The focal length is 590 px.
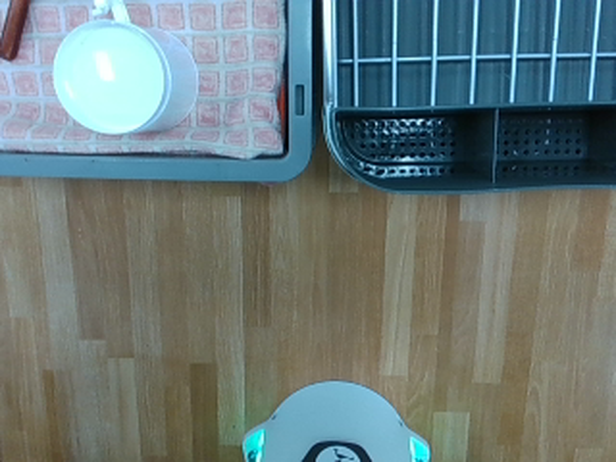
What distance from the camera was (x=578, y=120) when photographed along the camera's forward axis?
0.470 meters

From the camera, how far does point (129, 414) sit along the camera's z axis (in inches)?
23.66

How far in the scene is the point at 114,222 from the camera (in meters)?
0.549

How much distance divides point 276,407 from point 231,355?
0.233 ft

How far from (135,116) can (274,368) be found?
1.043 ft

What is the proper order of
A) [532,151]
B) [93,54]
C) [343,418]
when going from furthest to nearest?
[343,418]
[532,151]
[93,54]

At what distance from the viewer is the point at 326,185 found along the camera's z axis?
53.4 centimetres

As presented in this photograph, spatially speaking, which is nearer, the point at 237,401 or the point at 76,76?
the point at 76,76

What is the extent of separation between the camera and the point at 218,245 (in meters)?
0.551

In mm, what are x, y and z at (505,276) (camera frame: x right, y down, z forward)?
(175, 43, 553)

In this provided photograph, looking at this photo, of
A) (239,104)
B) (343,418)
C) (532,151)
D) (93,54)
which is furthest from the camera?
(343,418)

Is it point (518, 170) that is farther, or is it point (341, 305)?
point (341, 305)

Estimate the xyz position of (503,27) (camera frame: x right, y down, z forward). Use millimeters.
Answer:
(144, -157, 460)

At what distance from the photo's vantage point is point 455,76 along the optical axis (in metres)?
0.471

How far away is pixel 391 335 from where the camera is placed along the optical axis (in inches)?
22.48

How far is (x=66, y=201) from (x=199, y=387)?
0.725ft

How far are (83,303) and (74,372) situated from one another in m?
0.076

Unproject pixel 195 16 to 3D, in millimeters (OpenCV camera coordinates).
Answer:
(-85, -148, 410)

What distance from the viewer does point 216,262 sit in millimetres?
556

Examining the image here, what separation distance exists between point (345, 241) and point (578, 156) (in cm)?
20.8

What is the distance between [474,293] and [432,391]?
0.110 metres

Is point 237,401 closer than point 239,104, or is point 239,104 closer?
point 239,104

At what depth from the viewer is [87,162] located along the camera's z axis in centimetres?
41.4
